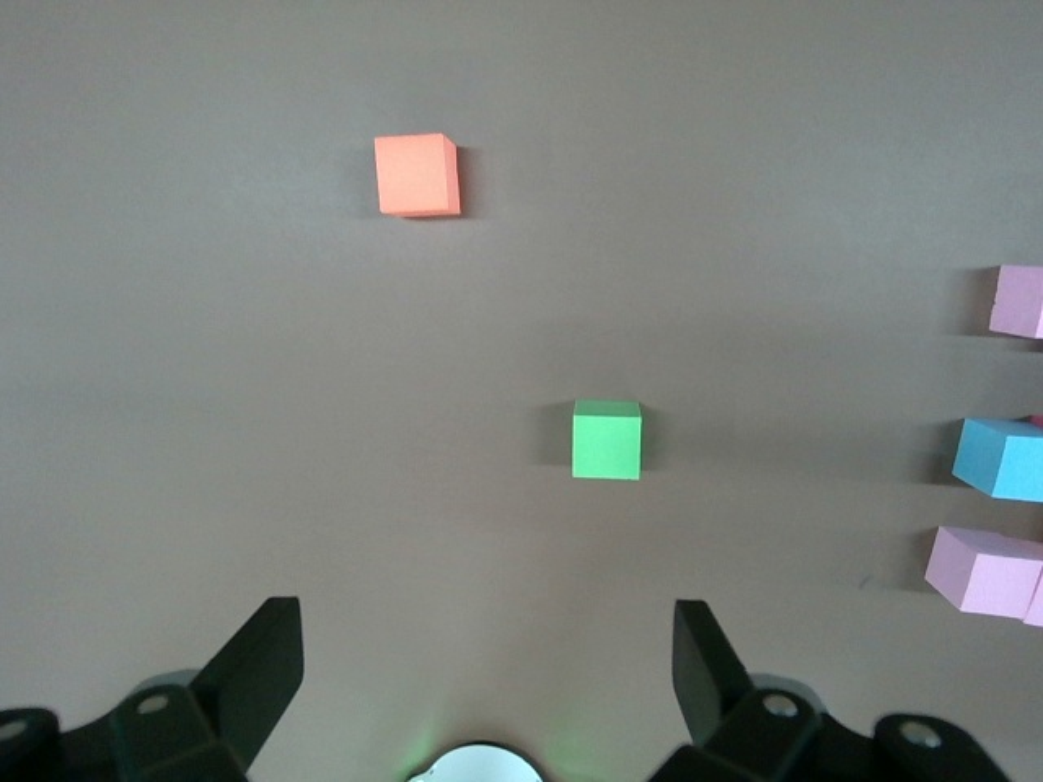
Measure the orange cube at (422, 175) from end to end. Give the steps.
Real size: about 6.9 cm
Edge pixels: (377, 179), (456, 173)
Size in pixels = sqrt((456 - 377)^2 + (179 - 173)^2) = 79 px
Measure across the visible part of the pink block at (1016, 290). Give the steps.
Real size: about 6.2 cm
Edge pixels: (1016, 266), (1016, 334)
Size in pixels = 334 - 266 = 68 px
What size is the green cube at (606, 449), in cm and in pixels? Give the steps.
Real size: about 7.3 cm
Edge pixels: (605, 477), (608, 400)
Size in pixels = sqrt((608 - 605)^2 + (477 - 400)^2) = 77 px
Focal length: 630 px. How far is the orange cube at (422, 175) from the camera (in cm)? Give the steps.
Depth = focal length * real size / size in pixels = 630 * 6.9 / 79 = 55.0 cm
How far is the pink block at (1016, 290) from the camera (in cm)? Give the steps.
Depth = focal length * real size / size in pixels = 630 * 6.2 / 68 = 57.4 cm
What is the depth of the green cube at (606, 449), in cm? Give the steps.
Depth = focal length * real size / size in pixels = 630 * 7.3 / 77 = 59.7 cm
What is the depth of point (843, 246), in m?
0.582
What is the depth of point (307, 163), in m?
0.600
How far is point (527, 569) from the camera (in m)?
0.680
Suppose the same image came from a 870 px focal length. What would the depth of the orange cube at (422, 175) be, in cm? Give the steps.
Depth = focal length * real size / size in pixels = 870 * 6.9 / 79 = 76.0 cm
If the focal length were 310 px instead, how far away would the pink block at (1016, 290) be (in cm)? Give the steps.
Depth = focal length * real size / size in pixels = 310 * 6.2 / 68 = 28.3 cm
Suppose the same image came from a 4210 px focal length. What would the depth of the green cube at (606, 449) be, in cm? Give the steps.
Depth = focal length * real size / size in pixels = 4210 * 7.3 / 77 = 399.1 cm
